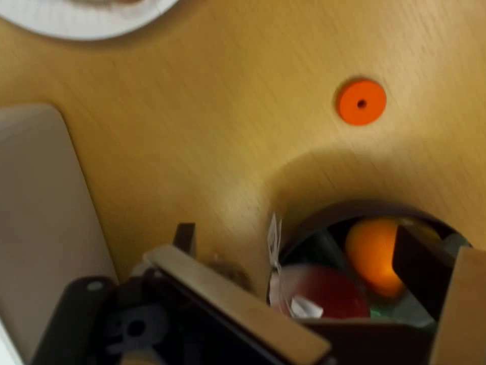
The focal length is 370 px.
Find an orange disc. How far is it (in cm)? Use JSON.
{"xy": [363, 97], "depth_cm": 28.6}
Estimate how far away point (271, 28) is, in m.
0.274
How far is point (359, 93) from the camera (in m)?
0.285
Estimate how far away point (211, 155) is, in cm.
31.8
